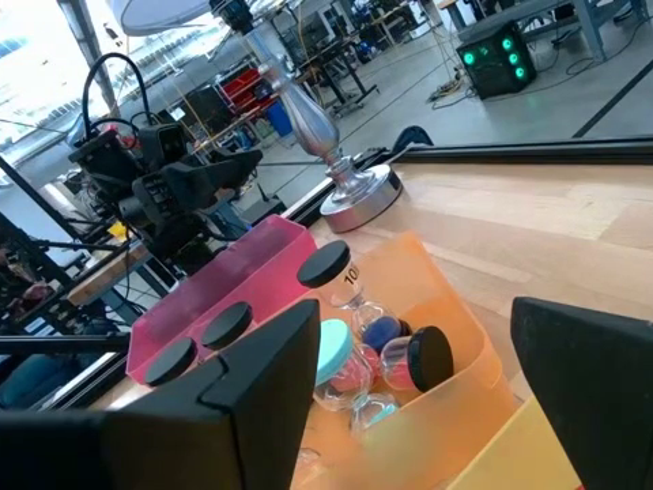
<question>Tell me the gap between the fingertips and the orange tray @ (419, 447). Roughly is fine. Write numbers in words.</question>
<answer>Fifteen centimetres.</answer>
